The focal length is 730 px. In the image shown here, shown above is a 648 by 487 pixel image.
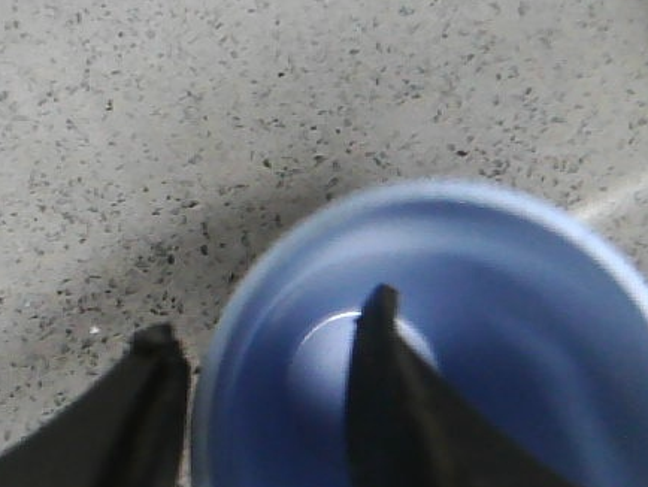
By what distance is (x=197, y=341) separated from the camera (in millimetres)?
217

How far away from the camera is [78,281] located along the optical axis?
0.218 meters

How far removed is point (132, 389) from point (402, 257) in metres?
0.066

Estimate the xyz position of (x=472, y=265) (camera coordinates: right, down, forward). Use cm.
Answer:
(2.8, 0.4, 14.2)

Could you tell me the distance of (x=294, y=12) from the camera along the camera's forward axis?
0.778 feet

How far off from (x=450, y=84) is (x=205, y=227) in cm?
9.1

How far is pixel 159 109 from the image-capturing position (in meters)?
0.229

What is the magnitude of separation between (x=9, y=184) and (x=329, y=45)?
110mm

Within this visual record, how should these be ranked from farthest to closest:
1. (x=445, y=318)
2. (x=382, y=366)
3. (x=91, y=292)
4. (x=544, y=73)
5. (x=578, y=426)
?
(x=544, y=73) > (x=91, y=292) > (x=445, y=318) > (x=578, y=426) > (x=382, y=366)

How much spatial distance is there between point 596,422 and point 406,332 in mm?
55

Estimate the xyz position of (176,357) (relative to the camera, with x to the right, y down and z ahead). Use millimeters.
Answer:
(-22, 17, 111)

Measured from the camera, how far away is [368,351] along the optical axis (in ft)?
0.395

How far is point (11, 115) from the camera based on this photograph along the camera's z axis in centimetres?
22.5

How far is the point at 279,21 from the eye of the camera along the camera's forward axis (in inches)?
9.30

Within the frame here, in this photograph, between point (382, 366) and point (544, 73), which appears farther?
point (544, 73)

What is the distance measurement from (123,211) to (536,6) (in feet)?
0.489

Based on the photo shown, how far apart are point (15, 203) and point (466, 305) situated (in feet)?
0.467

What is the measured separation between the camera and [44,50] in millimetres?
230

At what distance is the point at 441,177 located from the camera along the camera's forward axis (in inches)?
9.07

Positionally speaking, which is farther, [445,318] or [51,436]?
[445,318]

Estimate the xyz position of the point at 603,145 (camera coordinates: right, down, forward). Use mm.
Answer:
(87, -31, 235)

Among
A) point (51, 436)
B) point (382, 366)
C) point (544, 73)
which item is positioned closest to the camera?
point (51, 436)

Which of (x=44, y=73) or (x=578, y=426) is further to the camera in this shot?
(x=44, y=73)
